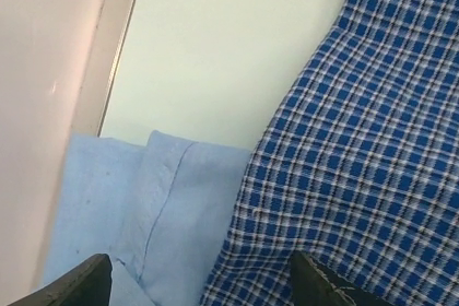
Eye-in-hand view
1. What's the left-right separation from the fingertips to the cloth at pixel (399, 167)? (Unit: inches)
Roughly 2.4 in to the right.
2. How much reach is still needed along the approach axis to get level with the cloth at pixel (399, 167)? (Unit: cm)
Looks like 1.1 cm.
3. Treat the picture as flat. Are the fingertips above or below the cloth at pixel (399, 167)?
In the picture, the fingertips are below the cloth at pixel (399, 167).
